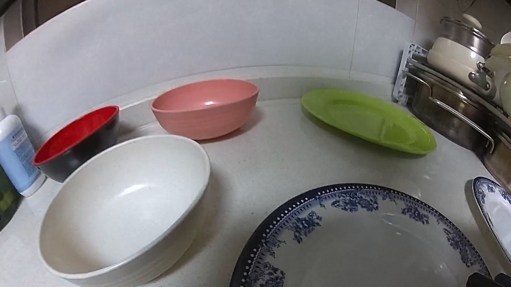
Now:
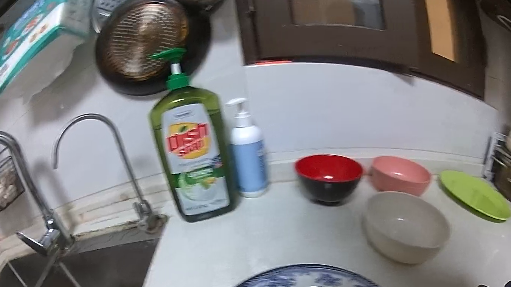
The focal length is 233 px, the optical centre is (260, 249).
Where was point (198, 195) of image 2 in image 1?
out of view
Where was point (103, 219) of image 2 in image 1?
out of view
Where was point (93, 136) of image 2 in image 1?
out of view
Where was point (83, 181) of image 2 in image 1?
out of view
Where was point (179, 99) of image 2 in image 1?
out of view
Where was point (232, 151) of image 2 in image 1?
out of view
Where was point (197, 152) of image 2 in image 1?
out of view
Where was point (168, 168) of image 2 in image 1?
out of view
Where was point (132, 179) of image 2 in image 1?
out of view
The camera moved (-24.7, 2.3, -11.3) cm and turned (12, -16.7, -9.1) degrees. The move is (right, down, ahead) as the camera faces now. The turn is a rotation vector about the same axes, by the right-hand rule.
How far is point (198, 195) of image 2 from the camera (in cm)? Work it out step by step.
Same point in image 1: out of view, so can't triangulate
Estimated depth ≈ 35.8 cm
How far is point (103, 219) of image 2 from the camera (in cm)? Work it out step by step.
Same point in image 1: out of view, so can't triangulate
Estimated depth ≈ 46.8 cm
